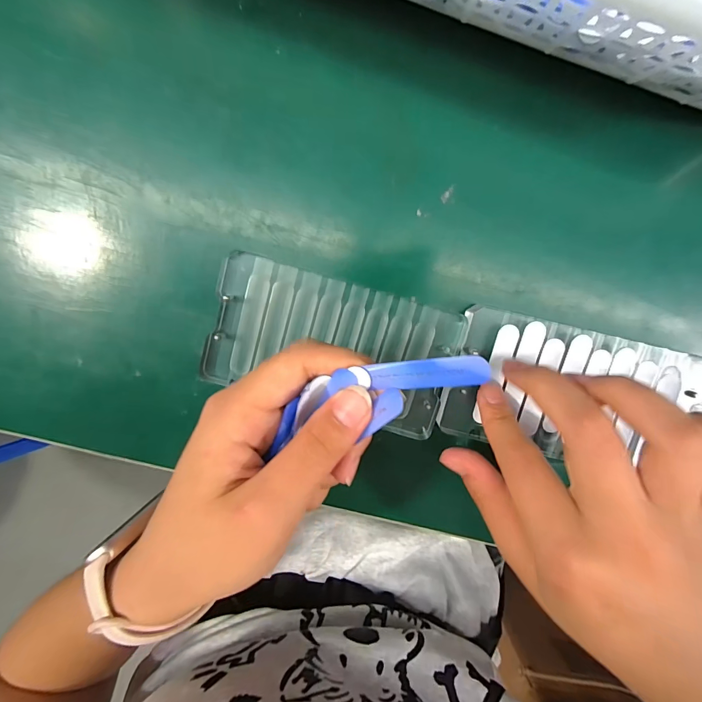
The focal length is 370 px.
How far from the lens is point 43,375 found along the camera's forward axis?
0.664 feet

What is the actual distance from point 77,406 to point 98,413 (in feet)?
0.037

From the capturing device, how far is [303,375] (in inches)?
5.44

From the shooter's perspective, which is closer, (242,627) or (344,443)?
(344,443)

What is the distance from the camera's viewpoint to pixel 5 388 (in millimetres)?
204

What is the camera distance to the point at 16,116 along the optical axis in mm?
179

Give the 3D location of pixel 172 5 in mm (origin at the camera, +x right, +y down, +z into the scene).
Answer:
(-82, -159, 170)

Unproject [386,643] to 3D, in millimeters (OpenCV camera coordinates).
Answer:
(22, 181, 231)

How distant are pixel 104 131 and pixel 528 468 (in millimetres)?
249

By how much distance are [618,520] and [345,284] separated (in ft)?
0.464

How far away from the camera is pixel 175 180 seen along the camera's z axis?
0.184 m

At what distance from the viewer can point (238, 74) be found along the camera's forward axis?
0.174m

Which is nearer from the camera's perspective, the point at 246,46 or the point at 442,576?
the point at 246,46

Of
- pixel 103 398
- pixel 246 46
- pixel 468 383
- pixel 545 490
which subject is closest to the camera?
pixel 468 383

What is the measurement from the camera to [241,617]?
0.261 meters

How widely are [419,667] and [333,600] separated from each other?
3.13 inches

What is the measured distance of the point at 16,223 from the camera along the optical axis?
0.609 feet

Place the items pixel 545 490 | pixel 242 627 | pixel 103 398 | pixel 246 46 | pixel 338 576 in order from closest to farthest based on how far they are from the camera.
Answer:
1. pixel 545 490
2. pixel 246 46
3. pixel 103 398
4. pixel 242 627
5. pixel 338 576

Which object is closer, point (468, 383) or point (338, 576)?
point (468, 383)

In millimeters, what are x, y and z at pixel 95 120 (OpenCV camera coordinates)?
(-123, -111, 180)

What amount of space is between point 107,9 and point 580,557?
302 millimetres

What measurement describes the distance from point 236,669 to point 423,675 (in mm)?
108

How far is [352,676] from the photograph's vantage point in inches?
8.29
